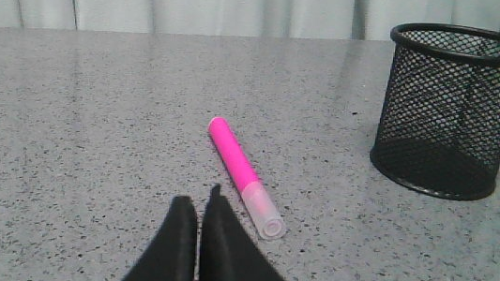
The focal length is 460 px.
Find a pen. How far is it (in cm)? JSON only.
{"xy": [265, 216], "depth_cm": 25.4}
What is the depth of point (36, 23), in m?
0.638
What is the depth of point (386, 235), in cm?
26.3
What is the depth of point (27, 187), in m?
0.287
